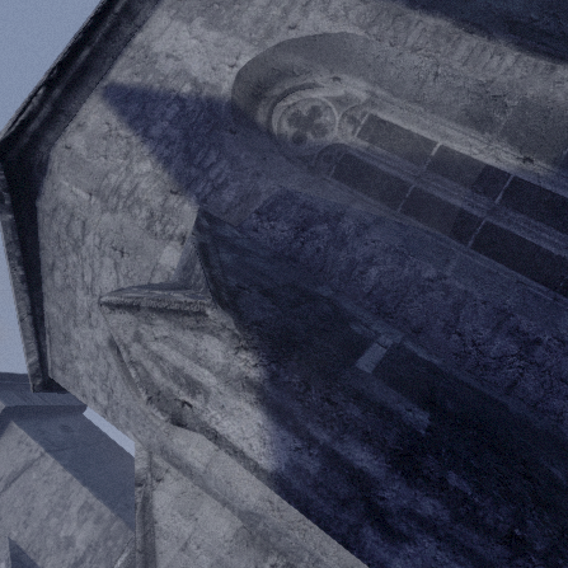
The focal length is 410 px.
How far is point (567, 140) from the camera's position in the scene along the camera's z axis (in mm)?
2701

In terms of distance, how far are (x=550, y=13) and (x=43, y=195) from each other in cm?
408

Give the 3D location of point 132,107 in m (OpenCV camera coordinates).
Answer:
(-1.25, -1.46, 3.57)

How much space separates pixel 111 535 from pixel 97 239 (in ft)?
38.2

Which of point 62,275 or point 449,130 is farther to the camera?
point 62,275

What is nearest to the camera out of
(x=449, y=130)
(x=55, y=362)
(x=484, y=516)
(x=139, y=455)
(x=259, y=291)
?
(x=484, y=516)

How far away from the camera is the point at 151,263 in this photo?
128 inches

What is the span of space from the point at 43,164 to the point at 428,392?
363 centimetres

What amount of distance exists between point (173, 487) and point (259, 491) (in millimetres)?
1003

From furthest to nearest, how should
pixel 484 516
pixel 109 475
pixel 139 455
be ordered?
pixel 109 475
pixel 139 455
pixel 484 516

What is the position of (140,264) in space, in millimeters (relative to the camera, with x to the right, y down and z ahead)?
(-1126, -140, 3307)

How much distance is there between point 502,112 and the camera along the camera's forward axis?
2.86 metres

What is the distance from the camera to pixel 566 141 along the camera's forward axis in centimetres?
271

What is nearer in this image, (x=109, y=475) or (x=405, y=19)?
(x=405, y=19)

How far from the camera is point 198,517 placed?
12.9 feet

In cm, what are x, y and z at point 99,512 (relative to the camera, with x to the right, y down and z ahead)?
(-536, 672, 1185)

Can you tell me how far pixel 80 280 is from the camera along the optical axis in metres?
3.82

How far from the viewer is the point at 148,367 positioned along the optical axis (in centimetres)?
181

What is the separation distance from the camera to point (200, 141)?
10.9 ft

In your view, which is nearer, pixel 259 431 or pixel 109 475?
pixel 259 431

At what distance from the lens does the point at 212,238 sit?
8.34 feet

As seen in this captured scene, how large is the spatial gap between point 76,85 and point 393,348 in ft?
11.2

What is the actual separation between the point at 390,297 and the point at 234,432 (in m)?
1.41
